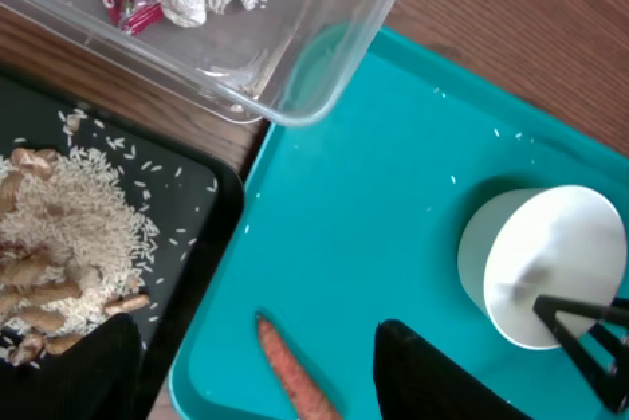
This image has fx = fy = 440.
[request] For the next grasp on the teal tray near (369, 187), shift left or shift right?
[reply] right
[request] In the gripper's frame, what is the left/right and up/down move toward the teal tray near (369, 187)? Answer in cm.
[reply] 7.9 to the right, 6.7 down
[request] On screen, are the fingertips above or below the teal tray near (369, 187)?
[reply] below
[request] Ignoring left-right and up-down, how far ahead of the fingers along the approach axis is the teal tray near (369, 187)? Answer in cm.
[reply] 20.7
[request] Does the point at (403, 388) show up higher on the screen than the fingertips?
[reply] no
